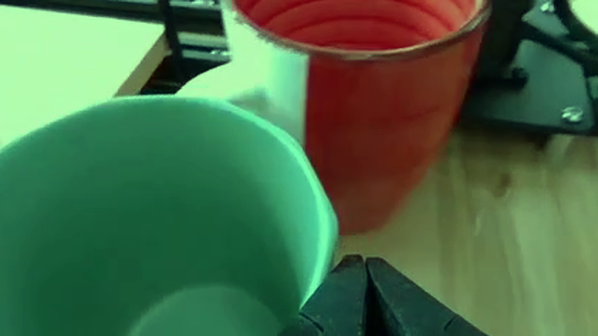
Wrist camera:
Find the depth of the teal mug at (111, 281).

Around 156 mm.

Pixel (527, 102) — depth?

The camera is 257 mm from pixel (527, 102).

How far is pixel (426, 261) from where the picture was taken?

229 mm, roughly.

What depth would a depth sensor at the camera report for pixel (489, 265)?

That's 225 mm.

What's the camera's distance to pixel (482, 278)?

Looks like 221 mm.

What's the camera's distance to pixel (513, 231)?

The camera is 237 mm from pixel (513, 231).

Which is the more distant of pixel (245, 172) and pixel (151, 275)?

Pixel (151, 275), it's more distant.

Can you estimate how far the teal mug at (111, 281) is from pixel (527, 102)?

About 231 mm apart.

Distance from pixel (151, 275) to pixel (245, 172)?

Best guess: 57 mm.

